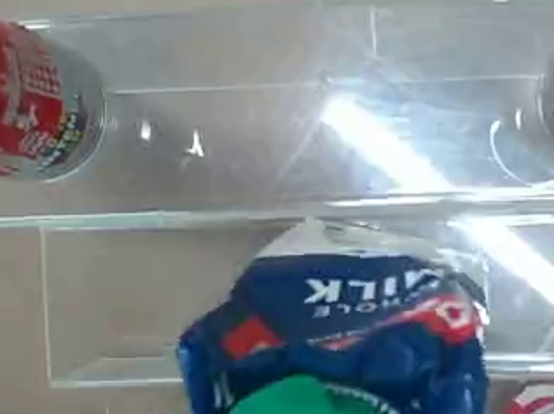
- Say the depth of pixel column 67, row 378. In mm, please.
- 424 millimetres
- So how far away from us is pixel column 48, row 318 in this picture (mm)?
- 428 millimetres
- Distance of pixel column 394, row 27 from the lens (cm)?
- 24.5 centimetres
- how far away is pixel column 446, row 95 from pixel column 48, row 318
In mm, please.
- 293 millimetres
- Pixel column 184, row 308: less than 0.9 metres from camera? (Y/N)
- Y
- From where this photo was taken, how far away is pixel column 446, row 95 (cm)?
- 24.3 centimetres
